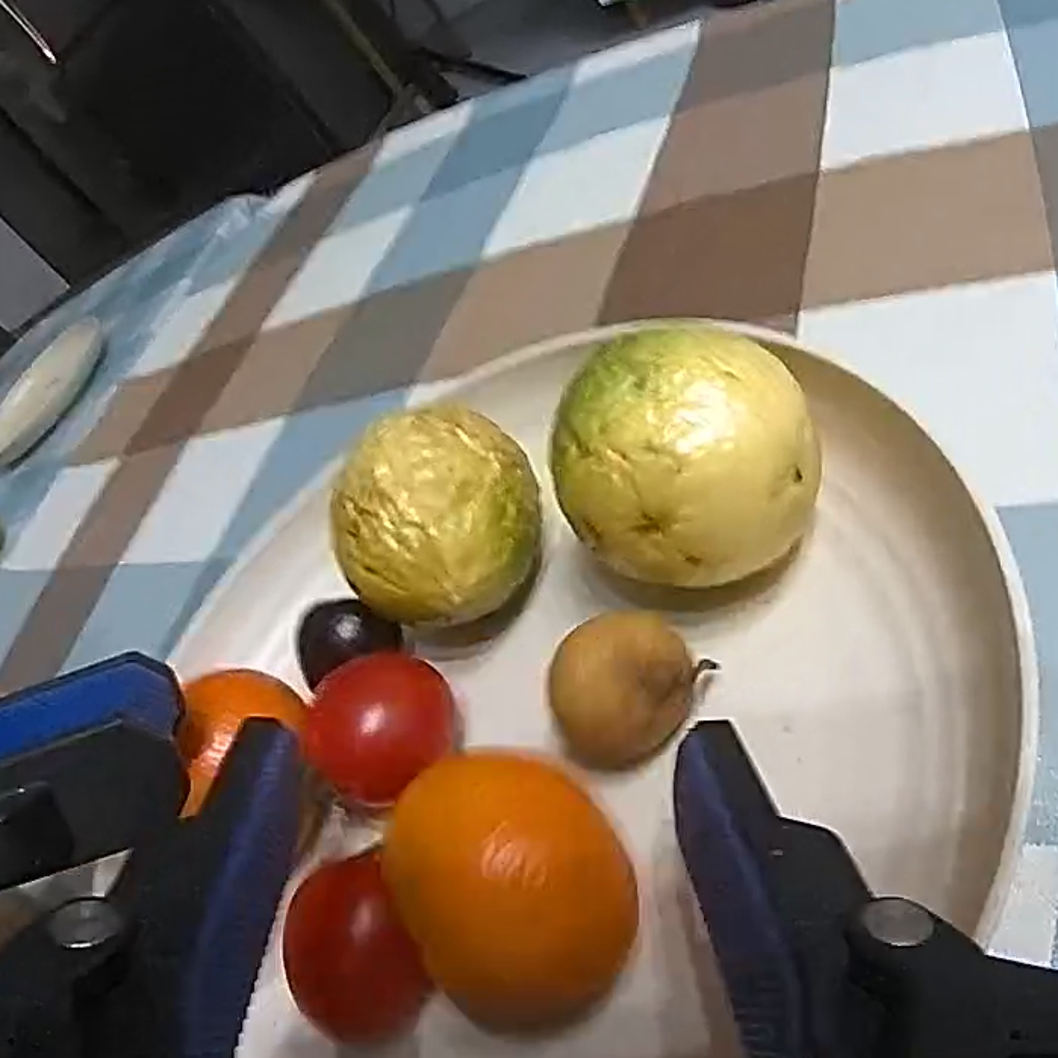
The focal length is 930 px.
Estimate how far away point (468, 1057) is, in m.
0.145
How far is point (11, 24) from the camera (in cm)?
190.7
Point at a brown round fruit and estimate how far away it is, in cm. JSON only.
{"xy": [624, 677], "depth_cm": 15.2}
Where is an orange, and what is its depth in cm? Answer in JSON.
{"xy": [506, 875], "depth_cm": 12.7}
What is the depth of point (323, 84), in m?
1.929
